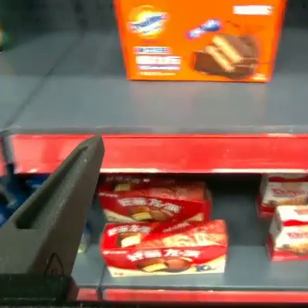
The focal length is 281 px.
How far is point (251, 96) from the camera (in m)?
0.33
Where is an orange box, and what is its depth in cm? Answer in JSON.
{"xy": [198, 38], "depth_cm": 32.3}
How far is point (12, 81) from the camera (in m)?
0.35
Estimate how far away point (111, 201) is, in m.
0.56
